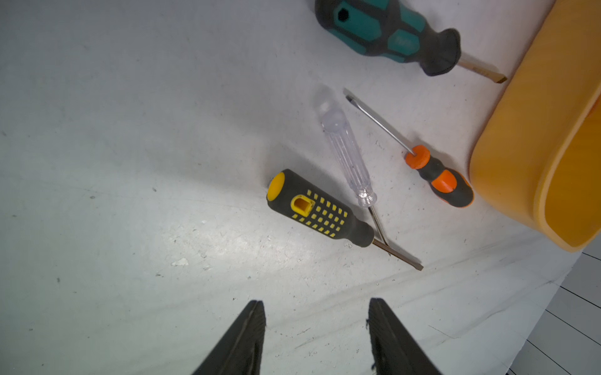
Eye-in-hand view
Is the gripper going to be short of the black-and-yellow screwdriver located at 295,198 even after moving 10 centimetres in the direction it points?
No

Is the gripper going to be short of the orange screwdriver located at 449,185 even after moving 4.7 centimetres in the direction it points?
Yes

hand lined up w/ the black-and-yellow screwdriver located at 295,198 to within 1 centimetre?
No

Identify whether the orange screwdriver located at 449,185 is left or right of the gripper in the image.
The orange screwdriver located at 449,185? right.

